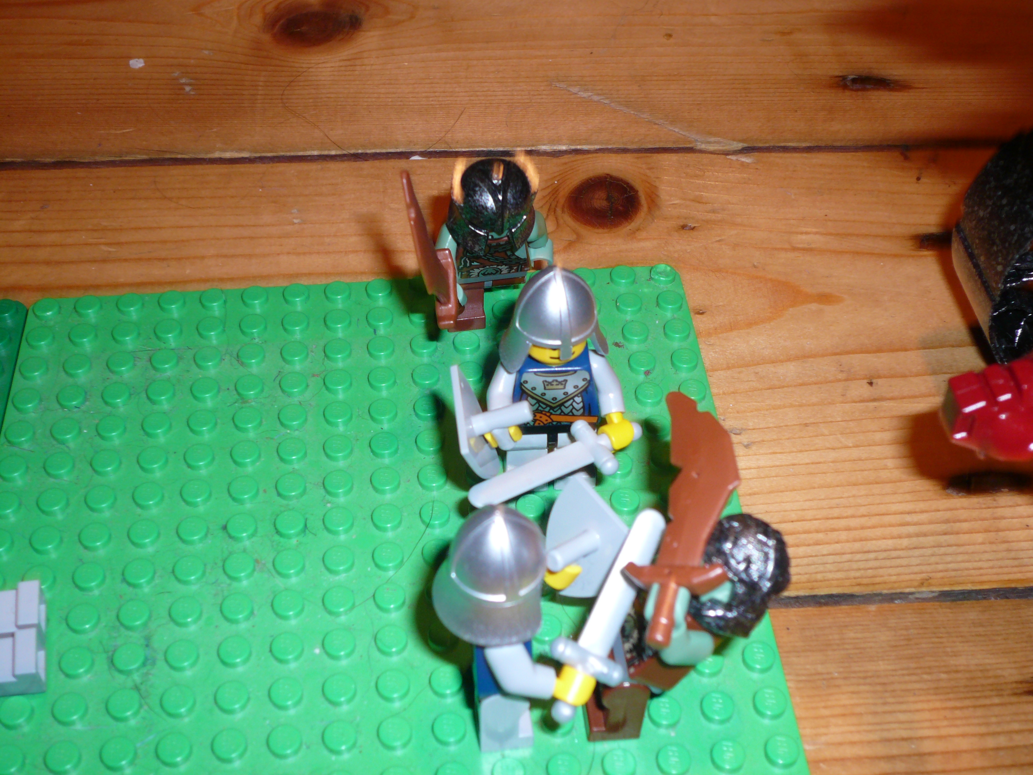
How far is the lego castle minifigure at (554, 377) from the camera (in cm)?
22.1
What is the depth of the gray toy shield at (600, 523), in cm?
20.4
